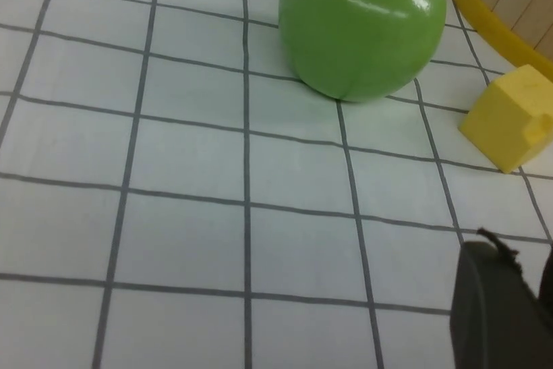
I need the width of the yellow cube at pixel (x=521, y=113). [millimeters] I'd say 48 mm.
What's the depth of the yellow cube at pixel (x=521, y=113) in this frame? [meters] The yellow cube at pixel (x=521, y=113) sits about 0.287 m away.
